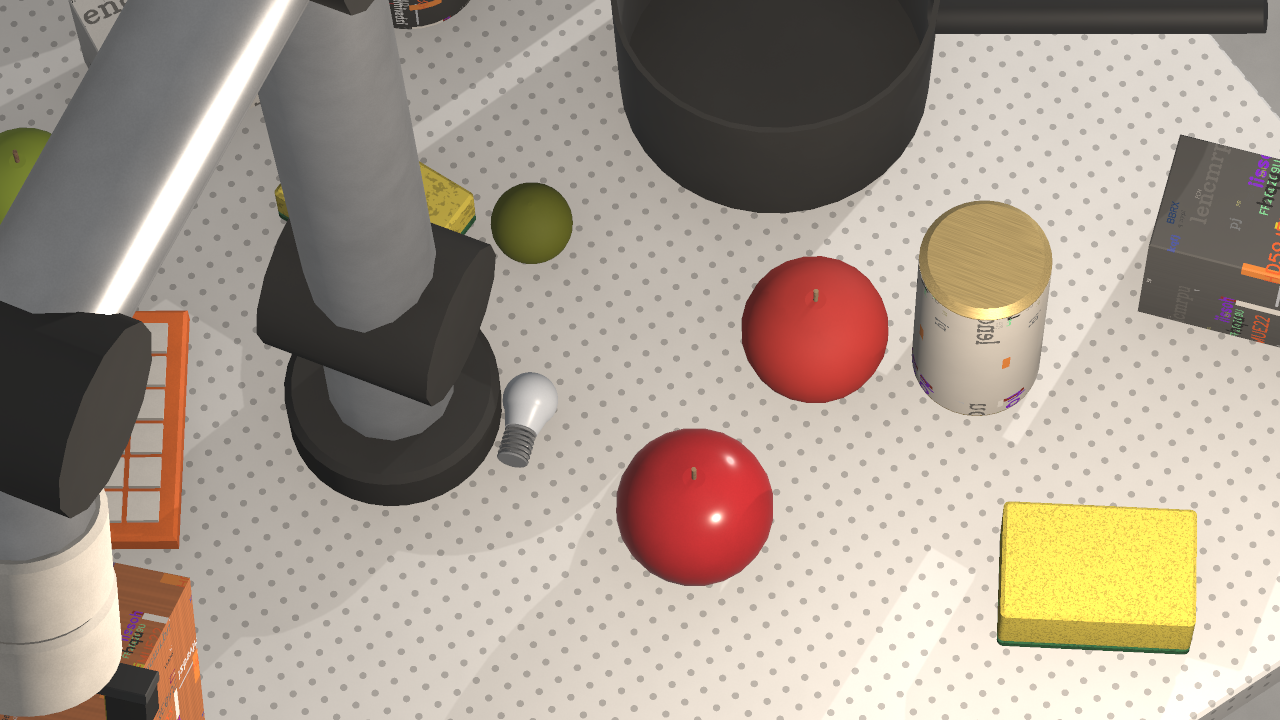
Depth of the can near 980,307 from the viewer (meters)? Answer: 2.32 m
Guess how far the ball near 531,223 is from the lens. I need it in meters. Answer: 2.44 m
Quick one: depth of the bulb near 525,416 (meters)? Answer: 2.41 m
